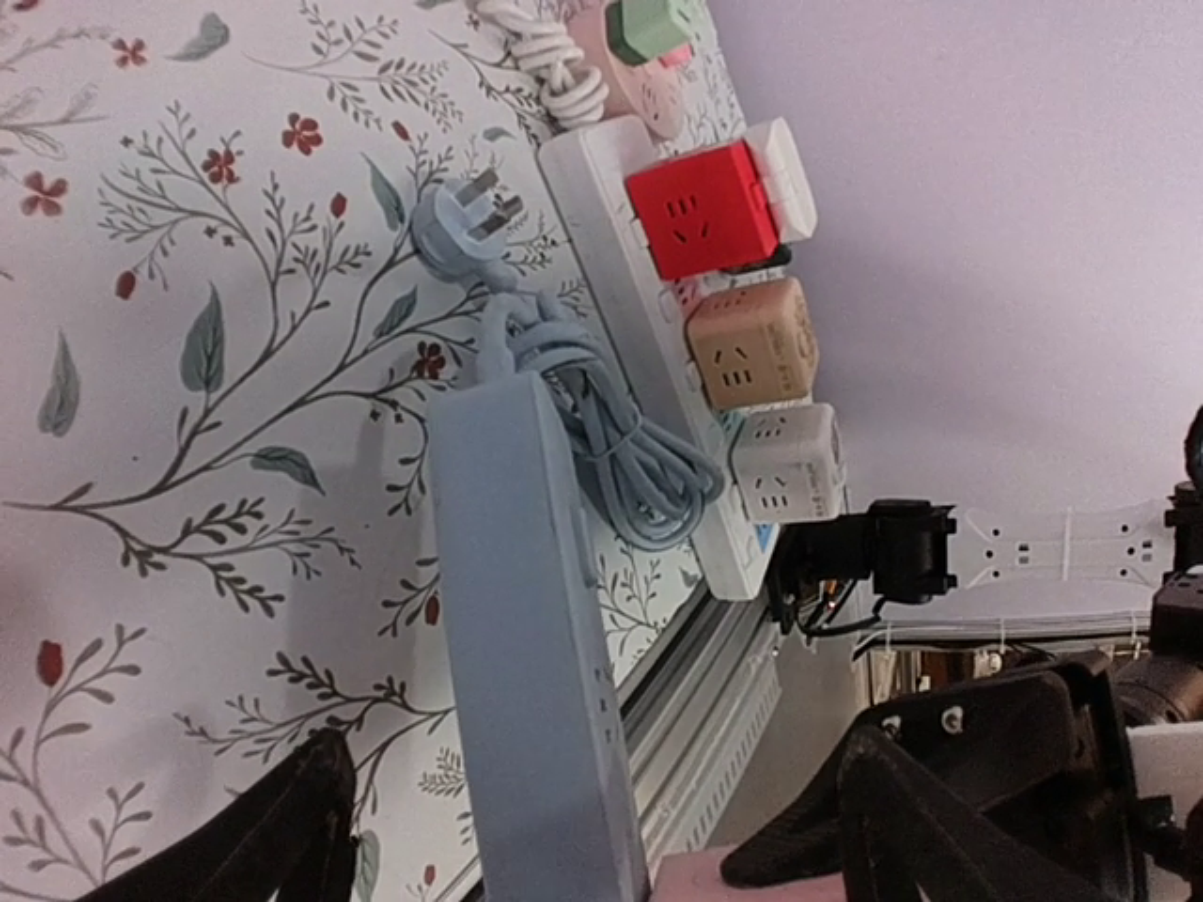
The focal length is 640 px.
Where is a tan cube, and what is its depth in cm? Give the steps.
Location: (749, 333)
Edge pixels: (696, 359), (812, 334)
Size in pixels = sqrt((812 - 696)**2 + (359 - 334)**2) = 119 px
Physical size ~ 6.5 cm
Distance from the camera = focal length * physical size / size in pixels = 640 * 6.5 / 119 = 35.0 cm
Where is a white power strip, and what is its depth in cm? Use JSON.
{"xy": [587, 164], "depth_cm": 28.7}
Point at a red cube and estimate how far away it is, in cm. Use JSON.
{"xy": [700, 202], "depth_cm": 29.4}
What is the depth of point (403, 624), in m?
0.21
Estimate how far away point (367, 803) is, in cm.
18.3
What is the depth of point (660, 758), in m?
0.34
